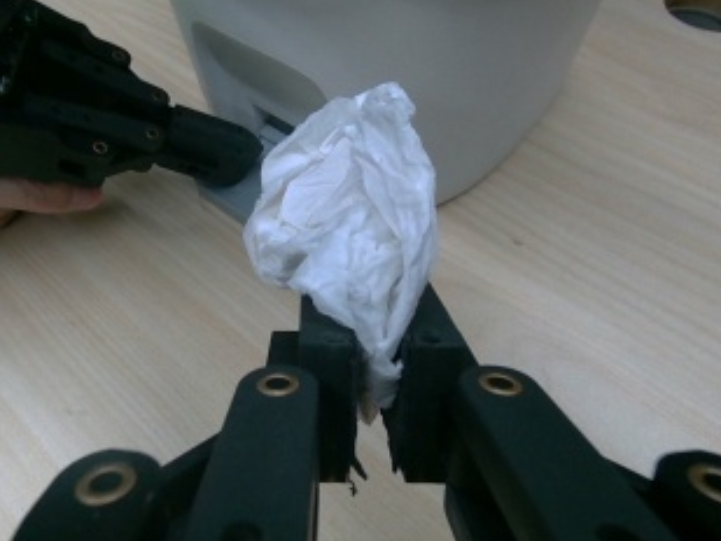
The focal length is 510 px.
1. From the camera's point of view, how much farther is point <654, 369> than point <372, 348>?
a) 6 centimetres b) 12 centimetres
b
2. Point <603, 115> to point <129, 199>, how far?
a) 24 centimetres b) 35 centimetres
a
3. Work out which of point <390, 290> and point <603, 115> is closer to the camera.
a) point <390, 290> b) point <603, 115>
a
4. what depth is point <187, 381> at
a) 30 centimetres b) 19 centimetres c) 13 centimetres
b
